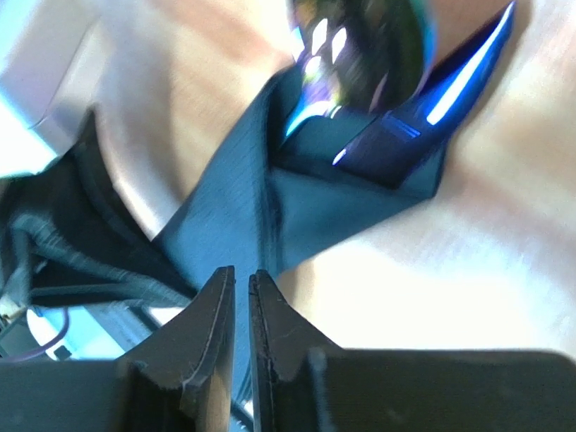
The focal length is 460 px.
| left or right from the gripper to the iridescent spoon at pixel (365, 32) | right |
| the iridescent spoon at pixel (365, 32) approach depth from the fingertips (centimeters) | 1 |
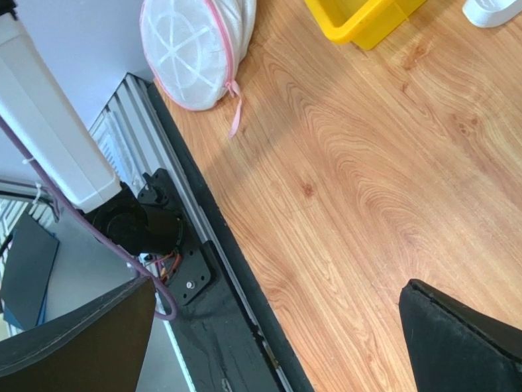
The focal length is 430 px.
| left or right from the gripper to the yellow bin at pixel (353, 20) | right |
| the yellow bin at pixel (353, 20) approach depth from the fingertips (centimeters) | 32 |
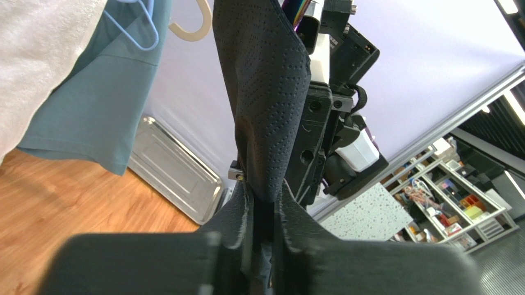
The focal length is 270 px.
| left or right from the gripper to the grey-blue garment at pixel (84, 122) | left |
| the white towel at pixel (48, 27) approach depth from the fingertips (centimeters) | 24 |
